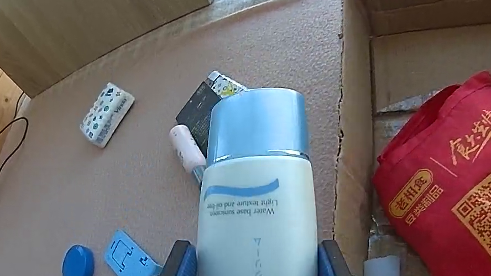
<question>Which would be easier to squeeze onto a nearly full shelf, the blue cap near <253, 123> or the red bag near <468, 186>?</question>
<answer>the blue cap</answer>
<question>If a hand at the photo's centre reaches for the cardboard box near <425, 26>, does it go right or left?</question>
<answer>right</answer>
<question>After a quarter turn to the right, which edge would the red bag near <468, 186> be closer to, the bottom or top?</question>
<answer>bottom</answer>
